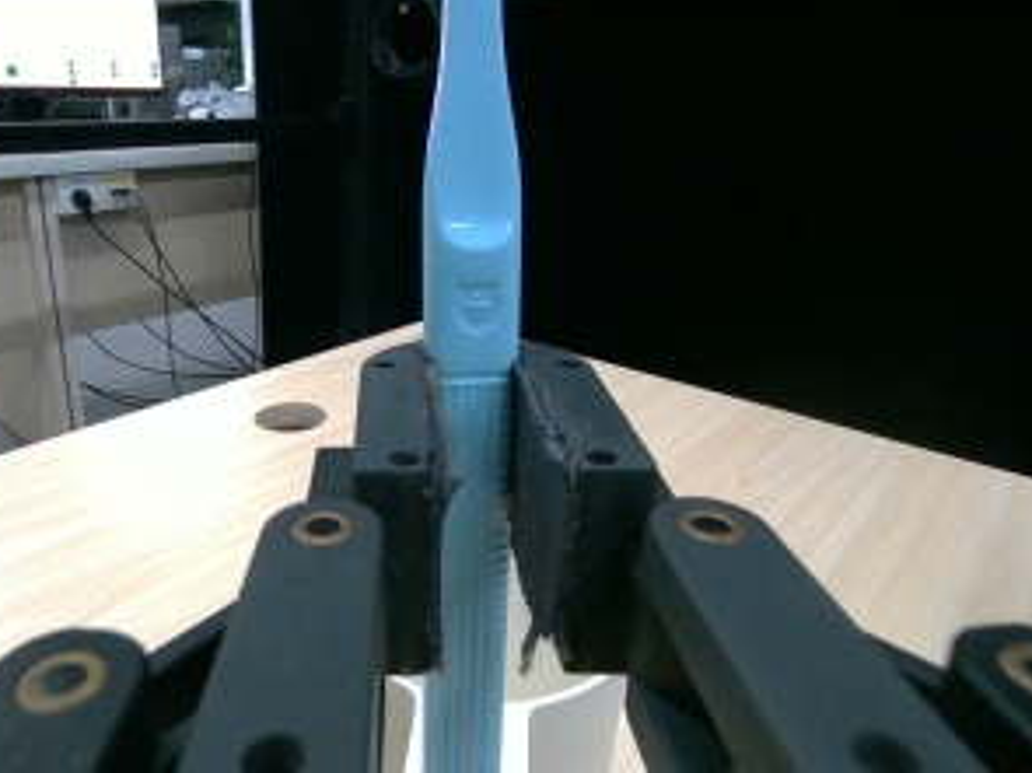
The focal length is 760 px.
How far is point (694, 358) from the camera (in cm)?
101.5
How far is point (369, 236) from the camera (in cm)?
137.4
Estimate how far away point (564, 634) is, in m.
0.080
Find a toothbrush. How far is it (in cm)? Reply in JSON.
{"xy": [474, 183], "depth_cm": 9.6}
